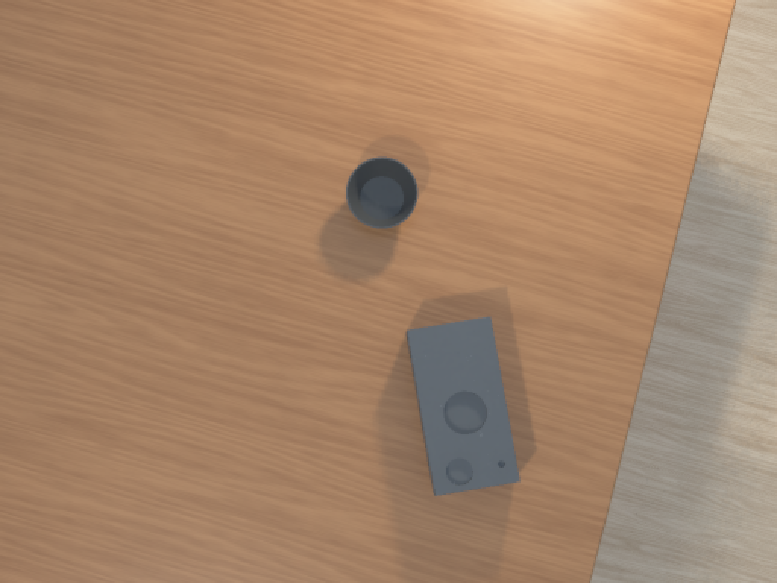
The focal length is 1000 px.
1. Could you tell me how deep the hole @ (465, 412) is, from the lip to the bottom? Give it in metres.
0.005 m
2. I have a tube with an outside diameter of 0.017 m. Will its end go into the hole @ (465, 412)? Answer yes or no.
yes
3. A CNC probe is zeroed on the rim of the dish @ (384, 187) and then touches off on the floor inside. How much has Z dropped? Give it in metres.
0.023 m
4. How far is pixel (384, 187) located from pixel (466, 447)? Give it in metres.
0.246 m
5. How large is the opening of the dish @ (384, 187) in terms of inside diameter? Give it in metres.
0.061 m
